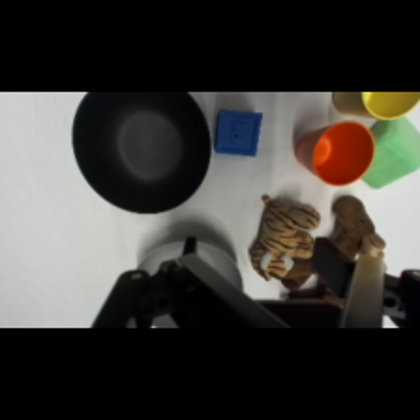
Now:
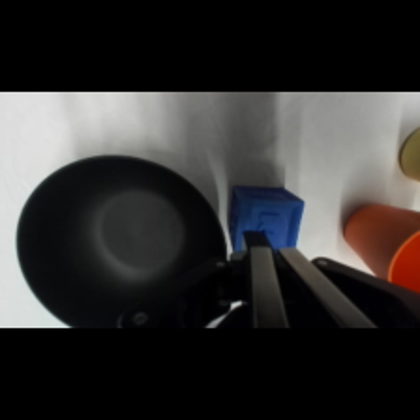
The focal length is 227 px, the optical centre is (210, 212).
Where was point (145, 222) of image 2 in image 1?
[154, 138]
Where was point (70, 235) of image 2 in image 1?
[102, 142]
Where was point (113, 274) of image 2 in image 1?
[130, 178]
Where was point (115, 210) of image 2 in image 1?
[133, 128]
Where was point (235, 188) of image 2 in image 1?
[218, 112]
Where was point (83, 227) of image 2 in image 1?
[110, 139]
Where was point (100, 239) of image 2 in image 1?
[121, 150]
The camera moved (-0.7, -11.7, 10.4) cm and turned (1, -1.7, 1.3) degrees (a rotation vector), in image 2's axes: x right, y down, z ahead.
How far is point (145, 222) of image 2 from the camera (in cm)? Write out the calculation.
In image 1: (154, 138)
Lens distortion: small
Corrected for the turn = (154, 138) rotated by (-1, 1.7, -1.3) degrees = (160, 144)
Disparity in y = 144 − 222 = -78 px
Pixels from centre = 144 − 212 = -68 px
Depth = (focal length × move down − pixels from centre × move ahead) / disparity = (227 × (-11.7) − (-68) × 10.4) / (-78) = (-2655.9 − (-707.2)) / (-78) = -1948.7 / (-78) = 25.0 cm
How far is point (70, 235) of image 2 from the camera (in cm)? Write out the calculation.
In image 1: (102, 142)
Lens distortion: small
Corrected for the turn = (102, 142) rotated by (-1, 1.7, -1.3) degrees = (109, 150)
Disparity in y = 150 − 235 = -85 px
Pixels from centre = 150 − 212 = -62 px
Depth = (focal length × move down − pixels from centre × move ahead) / disparity = (227 × (-11.7) − (-62) × 10.4) / (-85) = (-2655.9 − (-644.8)) / (-85) = -2011.1 / (-85) = 23.7 cm
